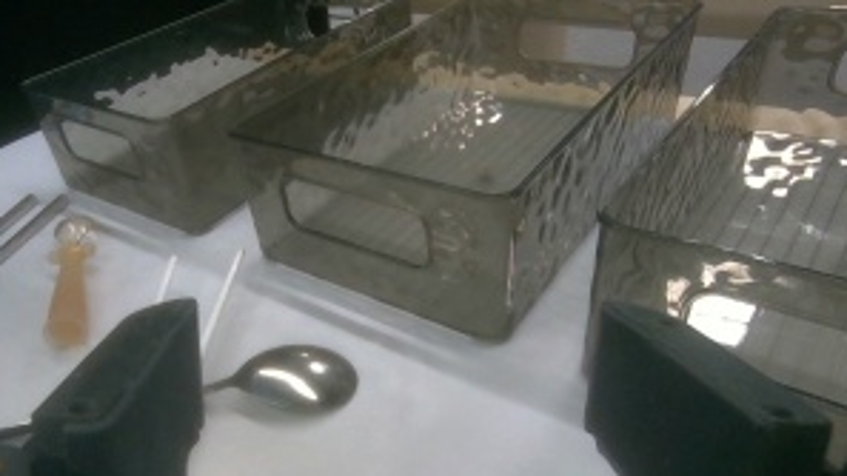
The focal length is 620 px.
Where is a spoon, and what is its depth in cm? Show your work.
Position in the image: (300, 377)
Endpoints: (226, 377), (357, 377)
Span in the image = 357 - 226 = 131 px
True span ≈ 5.6 cm
Distance = focal length × true span / span in the image = 620 × 5.6 / 131 = 26.5 cm
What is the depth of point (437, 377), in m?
0.266
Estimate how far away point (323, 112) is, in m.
0.362
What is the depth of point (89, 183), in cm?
42.5
